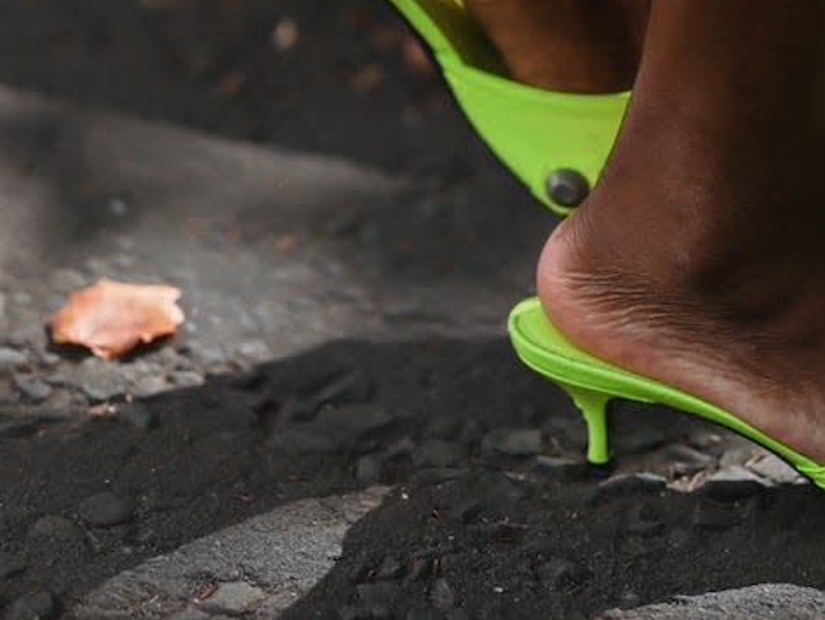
Q1. What is the length of the dried brown leaf at (117,317) at its widest or tallest, whichever is longer, in millimetres?
A1. 50 mm.

Q2. Where along the depth axis is the dried brown leaf at (117,317), counting from the camera, in millimetres?
A2. 1012 mm.

